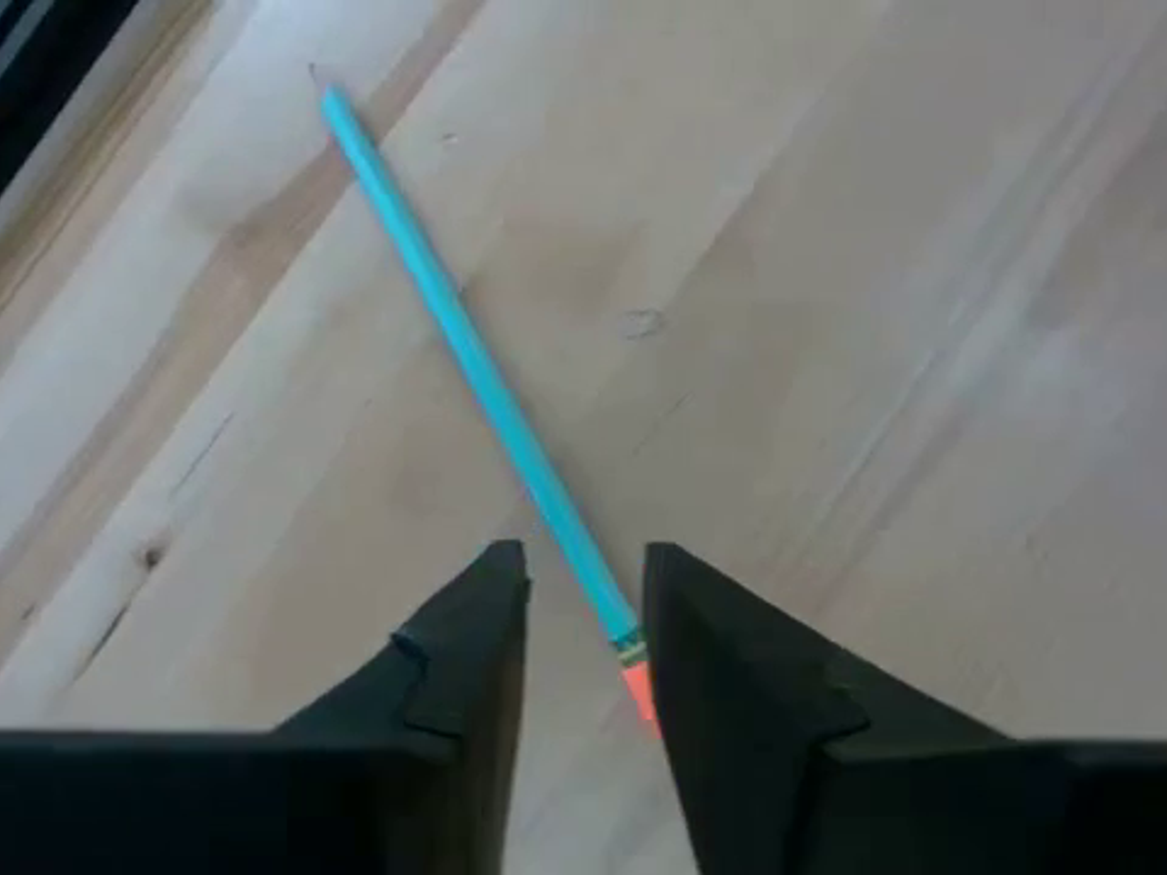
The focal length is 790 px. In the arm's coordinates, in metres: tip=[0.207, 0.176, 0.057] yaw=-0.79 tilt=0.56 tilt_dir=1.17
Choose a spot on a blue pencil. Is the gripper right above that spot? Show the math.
Blue pencil: pixel (436, 288)
Going straight down, the gripper lands at: (642, 578)
Gap right in the picture ≈ -0.047 m
Gap up in the picture ≈ 0.069 m
Picture right, in the arm's axes = (cos(yaw), sin(yaw)) = (cos(-0.79), sin(-0.79)) = (0.704, -0.710)
Picture up, in the arm's axes = (-sin(yaw), cos(yaw)) = (0.710, 0.704)
Move = gap right × picture right + gap up × picture up = -0.047 × (0.704, -0.710) + 0.069 × (0.710, 0.704) = (0.016, 0.082) m
Target = tip + move = (0.207, 0.176) + (0.016, 0.082) = (0.223, 0.258) m
Distance to move = √(0.016² + 0.082²) = 0.084 m
Lined up (within 0.02 m)? 0.084 ≥ 0.02, so no
